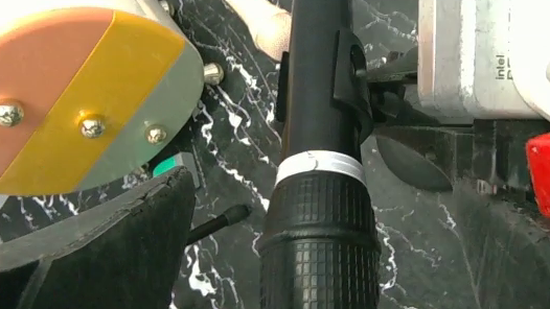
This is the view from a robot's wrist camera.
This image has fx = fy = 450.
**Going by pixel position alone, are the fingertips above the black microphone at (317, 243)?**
Yes.

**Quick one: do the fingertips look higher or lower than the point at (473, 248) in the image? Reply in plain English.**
The fingertips are higher in the image.

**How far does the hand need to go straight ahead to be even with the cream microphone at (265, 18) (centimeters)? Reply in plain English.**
The approach depth from the fingertips to the cream microphone at (265, 18) is about 29.7 centimeters.

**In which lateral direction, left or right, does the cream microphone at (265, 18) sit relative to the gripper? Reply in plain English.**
The cream microphone at (265, 18) lies to the gripper's left.

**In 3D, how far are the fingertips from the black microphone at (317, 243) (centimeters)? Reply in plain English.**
The black microphone at (317, 243) sits 2.3 centimeters from the gripper's fingertips.

